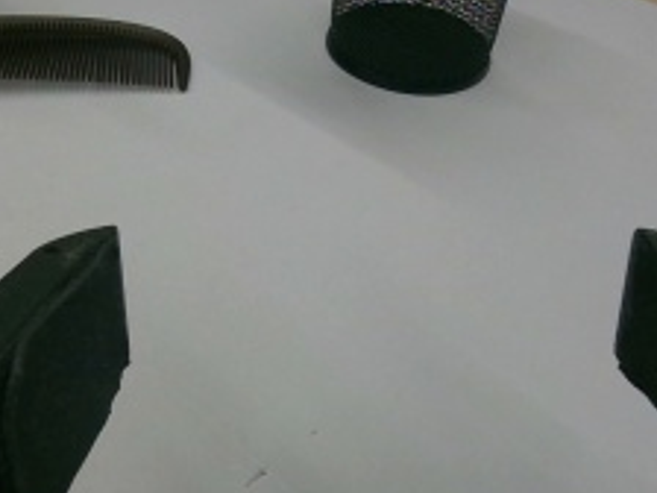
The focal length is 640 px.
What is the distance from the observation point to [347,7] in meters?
0.284

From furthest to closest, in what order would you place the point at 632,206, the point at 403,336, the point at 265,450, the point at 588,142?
the point at 588,142
the point at 632,206
the point at 403,336
the point at 265,450

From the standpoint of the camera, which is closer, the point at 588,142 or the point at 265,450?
the point at 265,450

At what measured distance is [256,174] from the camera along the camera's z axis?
245 millimetres

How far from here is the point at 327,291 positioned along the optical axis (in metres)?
0.208

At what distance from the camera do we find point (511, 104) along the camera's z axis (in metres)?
0.297

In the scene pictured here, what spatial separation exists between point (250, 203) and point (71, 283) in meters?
0.159

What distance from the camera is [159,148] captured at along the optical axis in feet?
0.823

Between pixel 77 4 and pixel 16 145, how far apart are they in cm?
11.9

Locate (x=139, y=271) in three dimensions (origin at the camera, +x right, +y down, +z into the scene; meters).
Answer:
(-0.061, 0.008, 0.206)

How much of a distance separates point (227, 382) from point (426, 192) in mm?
111

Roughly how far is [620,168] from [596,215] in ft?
0.120

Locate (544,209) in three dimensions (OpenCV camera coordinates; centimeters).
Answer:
(8.3, -1.4, 24.7)

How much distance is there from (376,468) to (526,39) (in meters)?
0.261

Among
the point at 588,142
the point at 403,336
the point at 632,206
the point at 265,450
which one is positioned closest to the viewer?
the point at 265,450

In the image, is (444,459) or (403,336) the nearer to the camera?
(444,459)

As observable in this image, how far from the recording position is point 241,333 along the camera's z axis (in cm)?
19.4

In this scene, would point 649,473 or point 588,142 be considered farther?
point 588,142

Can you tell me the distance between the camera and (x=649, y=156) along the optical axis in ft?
0.915

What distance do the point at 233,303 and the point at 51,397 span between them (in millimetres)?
131

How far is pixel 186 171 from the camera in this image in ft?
0.795

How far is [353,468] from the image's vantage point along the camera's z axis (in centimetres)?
16.8

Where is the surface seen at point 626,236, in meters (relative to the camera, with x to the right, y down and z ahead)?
(0.112, -0.004, 0.241)
